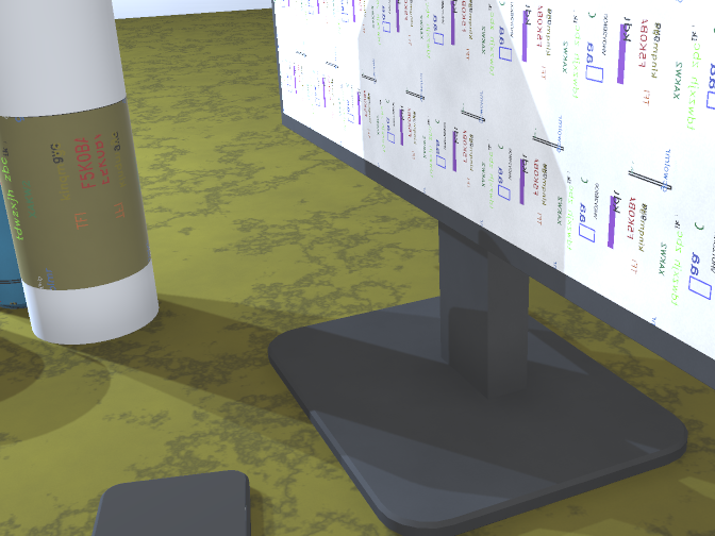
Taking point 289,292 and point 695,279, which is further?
point 289,292

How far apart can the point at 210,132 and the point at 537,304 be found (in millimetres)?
670

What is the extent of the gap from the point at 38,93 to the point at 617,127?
1.181 ft

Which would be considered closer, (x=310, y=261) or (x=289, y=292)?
(x=289, y=292)

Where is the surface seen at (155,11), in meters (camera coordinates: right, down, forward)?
(-0.609, -0.776, 2.644)

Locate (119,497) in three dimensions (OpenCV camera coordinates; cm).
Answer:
(-11.3, 10.9, 41.6)

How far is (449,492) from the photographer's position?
40.2cm

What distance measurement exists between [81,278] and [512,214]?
309 mm

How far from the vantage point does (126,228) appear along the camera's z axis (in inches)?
22.91

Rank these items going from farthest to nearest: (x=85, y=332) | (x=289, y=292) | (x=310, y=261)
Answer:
(x=310, y=261), (x=289, y=292), (x=85, y=332)

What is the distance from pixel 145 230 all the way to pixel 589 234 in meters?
0.357

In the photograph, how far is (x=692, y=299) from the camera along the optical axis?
29.5cm

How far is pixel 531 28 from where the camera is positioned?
1.157ft

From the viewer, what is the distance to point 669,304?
306mm

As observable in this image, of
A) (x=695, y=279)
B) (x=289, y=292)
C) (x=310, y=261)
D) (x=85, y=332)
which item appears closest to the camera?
(x=695, y=279)

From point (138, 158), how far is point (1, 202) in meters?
0.441

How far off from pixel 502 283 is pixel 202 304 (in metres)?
0.266

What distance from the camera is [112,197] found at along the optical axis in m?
0.568

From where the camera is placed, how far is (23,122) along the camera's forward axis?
53.4 centimetres

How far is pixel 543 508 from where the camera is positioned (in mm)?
403

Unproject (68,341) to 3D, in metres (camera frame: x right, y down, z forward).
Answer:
(-0.194, 0.050, 0.590)

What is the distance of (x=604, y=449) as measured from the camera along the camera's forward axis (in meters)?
0.427
